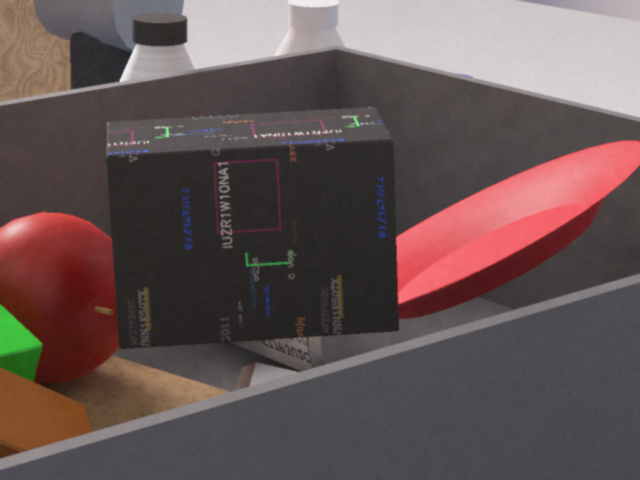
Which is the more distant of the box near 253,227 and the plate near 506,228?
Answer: The plate.
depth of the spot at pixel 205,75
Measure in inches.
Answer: Around 46.4 in.
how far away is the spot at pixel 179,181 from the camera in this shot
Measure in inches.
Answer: Around 34.6 in.
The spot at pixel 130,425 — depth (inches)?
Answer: Around 26.8 in.
